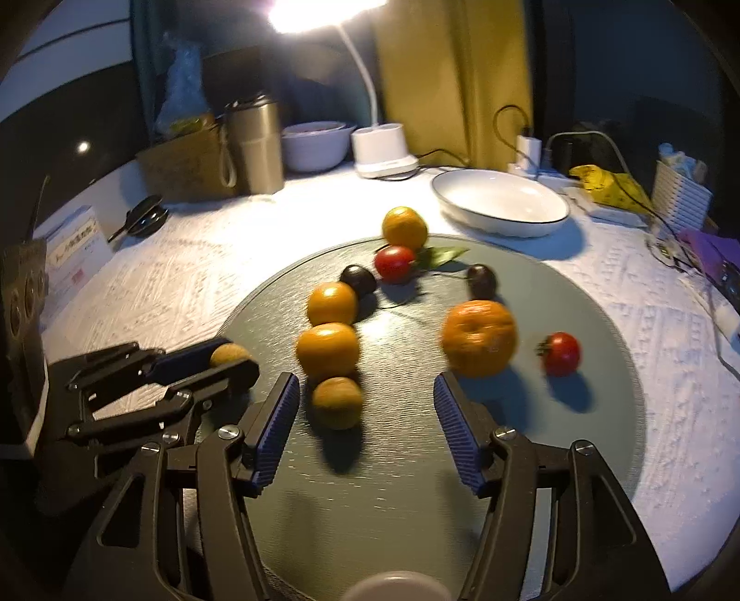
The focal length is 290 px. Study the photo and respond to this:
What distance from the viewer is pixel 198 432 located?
0.461ft

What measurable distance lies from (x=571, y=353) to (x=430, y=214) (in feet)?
0.792

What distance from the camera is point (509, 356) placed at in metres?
0.137

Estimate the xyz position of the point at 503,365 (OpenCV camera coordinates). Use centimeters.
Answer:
(7.4, 3.4, 13.8)

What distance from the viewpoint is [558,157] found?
37.0cm

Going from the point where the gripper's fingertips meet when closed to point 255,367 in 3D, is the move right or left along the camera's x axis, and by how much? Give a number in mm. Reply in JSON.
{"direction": "left", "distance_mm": 62}

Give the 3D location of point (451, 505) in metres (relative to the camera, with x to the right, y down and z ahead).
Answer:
(0.040, 0.096, 0.106)

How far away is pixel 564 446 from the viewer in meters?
0.114

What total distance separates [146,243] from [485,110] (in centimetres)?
60.3

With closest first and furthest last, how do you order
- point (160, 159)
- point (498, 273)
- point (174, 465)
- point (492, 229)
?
1. point (174, 465)
2. point (498, 273)
3. point (492, 229)
4. point (160, 159)

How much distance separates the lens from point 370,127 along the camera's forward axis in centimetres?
44.8

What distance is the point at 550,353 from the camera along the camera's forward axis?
140 mm

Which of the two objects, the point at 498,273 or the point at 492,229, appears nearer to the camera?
the point at 498,273

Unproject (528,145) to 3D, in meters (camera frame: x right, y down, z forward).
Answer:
(0.265, -0.256, 0.358)

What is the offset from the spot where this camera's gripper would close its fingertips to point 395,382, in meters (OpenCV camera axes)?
(0.016, 0.010, 0.033)

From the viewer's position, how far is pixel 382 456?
13.0cm

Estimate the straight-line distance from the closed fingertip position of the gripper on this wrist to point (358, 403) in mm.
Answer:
15

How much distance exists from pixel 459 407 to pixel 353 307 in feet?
0.358

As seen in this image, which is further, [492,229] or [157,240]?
[157,240]

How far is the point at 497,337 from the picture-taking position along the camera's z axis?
13.4cm

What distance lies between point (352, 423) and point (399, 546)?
68 millimetres

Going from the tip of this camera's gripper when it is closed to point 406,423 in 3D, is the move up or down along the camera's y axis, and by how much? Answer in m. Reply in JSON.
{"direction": "down", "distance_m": 0.028}

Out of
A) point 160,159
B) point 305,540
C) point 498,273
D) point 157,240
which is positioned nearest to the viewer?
point 305,540

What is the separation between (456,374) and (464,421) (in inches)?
3.20

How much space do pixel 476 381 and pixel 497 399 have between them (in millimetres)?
17

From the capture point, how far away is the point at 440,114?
0.408m

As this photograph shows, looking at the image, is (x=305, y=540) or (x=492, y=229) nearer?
(x=305, y=540)
